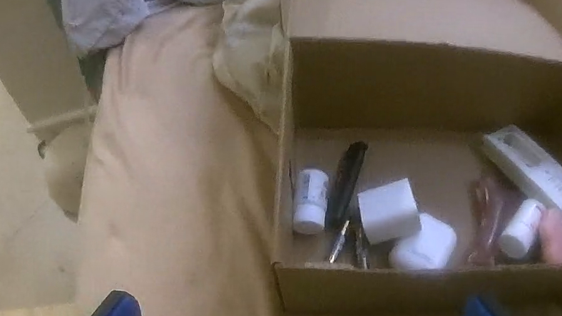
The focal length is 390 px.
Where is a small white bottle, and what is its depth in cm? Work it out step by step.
Position in the image: (311, 183)
Opposite edges: (309, 235), (311, 168)
Size in the image = sqrt((311 - 309)^2 + (235 - 168)^2) = 67 px
Actual size: about 5.3 cm
Depth = focal length * actual size / size in the image = 390 * 5.3 / 67 = 30.9 cm
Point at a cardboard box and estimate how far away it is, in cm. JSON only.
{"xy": [422, 47], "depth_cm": 28.4}
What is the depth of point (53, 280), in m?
0.771
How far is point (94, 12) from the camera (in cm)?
40.7
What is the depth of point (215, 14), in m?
0.514
